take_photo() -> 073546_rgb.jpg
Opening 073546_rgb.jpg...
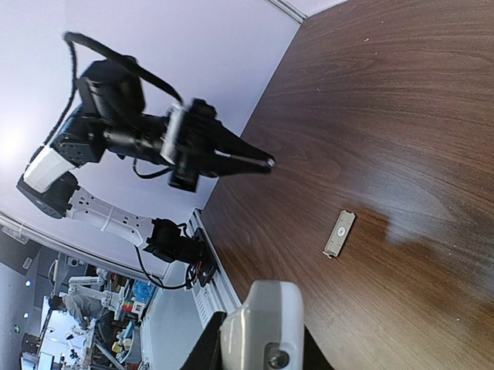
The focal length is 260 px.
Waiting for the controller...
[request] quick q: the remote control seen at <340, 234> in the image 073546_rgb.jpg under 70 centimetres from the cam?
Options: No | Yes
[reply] Yes
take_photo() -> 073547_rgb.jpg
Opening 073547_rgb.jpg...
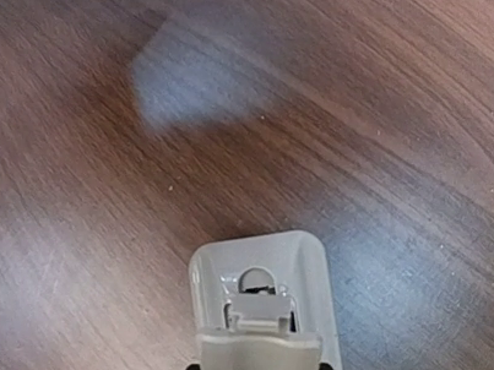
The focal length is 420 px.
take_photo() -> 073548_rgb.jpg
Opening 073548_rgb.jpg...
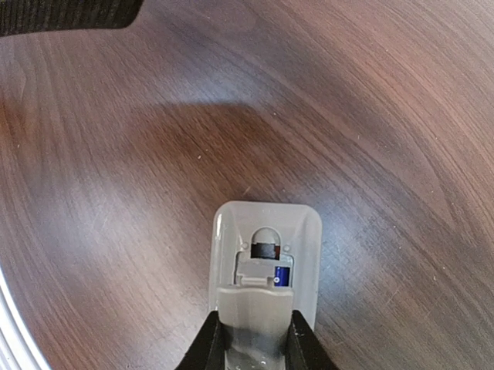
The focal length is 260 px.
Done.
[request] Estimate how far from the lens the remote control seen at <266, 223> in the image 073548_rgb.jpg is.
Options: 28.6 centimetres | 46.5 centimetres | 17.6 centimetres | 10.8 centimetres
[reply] 10.8 centimetres
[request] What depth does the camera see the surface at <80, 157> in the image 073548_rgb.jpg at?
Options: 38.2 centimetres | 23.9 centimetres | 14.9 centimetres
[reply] 14.9 centimetres
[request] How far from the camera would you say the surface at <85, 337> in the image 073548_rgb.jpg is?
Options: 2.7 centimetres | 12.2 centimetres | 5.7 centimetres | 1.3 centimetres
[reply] 12.2 centimetres
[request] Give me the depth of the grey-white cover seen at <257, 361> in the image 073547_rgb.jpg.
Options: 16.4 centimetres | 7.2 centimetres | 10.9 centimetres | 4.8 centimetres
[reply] 7.2 centimetres
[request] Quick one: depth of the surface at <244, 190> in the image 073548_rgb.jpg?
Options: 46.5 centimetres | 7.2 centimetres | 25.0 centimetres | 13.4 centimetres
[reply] 13.4 centimetres
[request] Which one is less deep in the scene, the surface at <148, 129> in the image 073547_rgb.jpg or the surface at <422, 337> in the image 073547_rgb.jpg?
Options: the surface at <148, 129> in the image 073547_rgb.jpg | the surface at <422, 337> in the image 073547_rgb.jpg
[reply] the surface at <422, 337> in the image 073547_rgb.jpg
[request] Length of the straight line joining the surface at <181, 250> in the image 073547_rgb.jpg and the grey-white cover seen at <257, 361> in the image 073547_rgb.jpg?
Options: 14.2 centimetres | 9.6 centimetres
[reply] 9.6 centimetres
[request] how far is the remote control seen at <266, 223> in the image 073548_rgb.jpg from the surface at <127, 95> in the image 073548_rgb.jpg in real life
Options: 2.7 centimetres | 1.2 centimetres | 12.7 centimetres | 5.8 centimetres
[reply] 12.7 centimetres
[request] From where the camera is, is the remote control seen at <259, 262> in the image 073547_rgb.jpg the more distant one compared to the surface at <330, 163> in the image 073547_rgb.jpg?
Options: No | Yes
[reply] No
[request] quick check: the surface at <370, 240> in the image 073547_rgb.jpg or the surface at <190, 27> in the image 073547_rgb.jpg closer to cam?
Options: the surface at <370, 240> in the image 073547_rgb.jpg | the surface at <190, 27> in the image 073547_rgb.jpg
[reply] the surface at <370, 240> in the image 073547_rgb.jpg
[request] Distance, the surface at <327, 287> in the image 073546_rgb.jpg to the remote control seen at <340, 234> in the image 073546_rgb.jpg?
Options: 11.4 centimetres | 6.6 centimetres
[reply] 6.6 centimetres
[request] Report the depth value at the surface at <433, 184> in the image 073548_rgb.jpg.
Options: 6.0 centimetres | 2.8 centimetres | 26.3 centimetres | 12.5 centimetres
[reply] 12.5 centimetres
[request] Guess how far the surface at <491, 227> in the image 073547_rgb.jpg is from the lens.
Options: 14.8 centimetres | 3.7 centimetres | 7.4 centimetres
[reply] 14.8 centimetres
